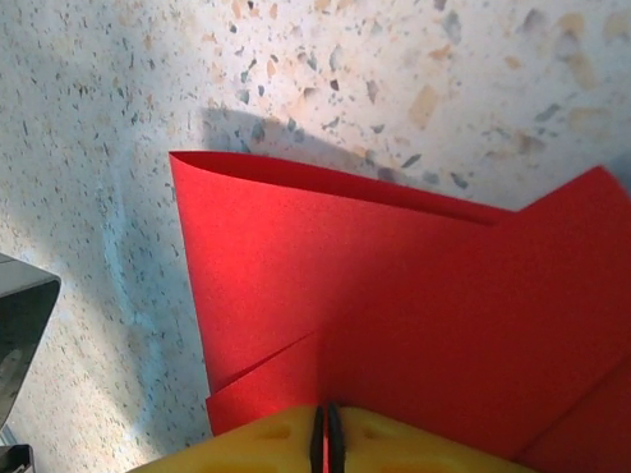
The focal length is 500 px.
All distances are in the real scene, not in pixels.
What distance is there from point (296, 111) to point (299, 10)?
0.049 ft

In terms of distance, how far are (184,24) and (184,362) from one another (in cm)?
8.7

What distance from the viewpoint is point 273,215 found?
0.278 ft

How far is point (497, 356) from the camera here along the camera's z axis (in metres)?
0.064

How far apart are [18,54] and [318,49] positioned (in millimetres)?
146

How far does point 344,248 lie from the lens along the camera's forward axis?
7.7 centimetres

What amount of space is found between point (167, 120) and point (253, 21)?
0.037m

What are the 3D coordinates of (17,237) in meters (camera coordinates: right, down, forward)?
(-0.145, 0.000, 0.243)

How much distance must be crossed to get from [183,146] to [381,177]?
0.055 meters

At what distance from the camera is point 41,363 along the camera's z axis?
27.9cm

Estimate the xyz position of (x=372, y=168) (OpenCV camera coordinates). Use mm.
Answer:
(8, -10, 73)

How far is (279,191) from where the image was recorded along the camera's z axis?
8.2cm

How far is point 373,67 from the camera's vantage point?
0.069m

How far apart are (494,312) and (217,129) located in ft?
0.208

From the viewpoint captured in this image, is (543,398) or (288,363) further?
(288,363)

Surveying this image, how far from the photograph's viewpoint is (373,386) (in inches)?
3.18

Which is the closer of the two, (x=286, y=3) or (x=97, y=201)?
(x=286, y=3)

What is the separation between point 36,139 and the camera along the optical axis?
0.600ft

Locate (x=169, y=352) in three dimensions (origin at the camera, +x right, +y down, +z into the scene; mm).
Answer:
(-42, 33, 144)

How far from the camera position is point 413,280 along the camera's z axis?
7.0 centimetres

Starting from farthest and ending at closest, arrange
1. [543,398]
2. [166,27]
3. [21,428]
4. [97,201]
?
1. [21,428]
2. [97,201]
3. [166,27]
4. [543,398]

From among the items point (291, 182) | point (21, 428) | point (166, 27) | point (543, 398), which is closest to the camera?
point (543, 398)
